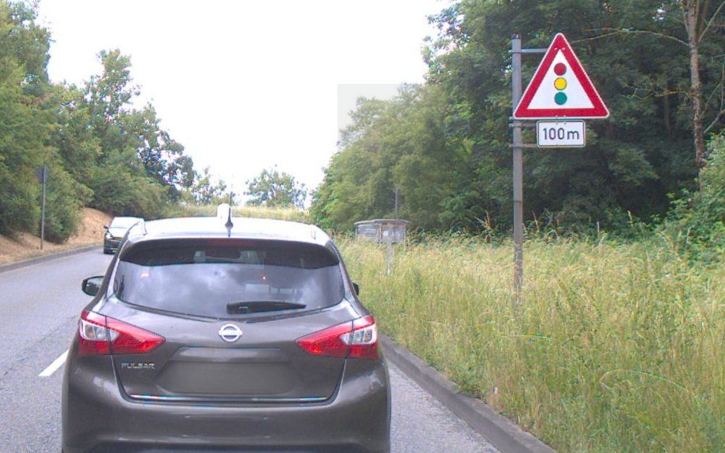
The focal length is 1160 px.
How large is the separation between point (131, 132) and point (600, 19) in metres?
51.8

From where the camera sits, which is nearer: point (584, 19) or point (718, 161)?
point (718, 161)

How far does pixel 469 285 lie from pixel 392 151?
1109cm

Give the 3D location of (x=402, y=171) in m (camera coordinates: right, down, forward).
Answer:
(0.75, -1.01, 22.42)

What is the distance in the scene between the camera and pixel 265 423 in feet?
18.6

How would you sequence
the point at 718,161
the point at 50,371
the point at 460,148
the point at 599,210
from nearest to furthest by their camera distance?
1. the point at 50,371
2. the point at 718,161
3. the point at 599,210
4. the point at 460,148

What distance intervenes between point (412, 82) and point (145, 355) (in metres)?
43.3

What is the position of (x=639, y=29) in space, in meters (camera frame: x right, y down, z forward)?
(7.00, -4.77, 30.25)

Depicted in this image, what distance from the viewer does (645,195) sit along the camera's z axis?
32445mm

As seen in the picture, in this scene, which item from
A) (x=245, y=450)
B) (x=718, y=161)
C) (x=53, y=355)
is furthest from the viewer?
(x=718, y=161)

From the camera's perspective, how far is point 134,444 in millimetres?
5623

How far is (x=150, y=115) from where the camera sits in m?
77.1

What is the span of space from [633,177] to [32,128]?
1723cm

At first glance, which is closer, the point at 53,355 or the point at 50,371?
the point at 50,371

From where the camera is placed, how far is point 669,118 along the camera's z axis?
32778 millimetres

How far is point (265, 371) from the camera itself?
18.7 ft

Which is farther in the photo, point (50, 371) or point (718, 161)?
point (718, 161)

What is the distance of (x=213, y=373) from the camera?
569 cm

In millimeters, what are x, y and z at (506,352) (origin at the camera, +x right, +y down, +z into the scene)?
(1110, 935, 9231)

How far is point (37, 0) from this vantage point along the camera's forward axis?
38104 mm

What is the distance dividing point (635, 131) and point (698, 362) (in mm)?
29491

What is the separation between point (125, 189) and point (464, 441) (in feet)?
212

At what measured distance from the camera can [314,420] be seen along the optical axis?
18.7ft
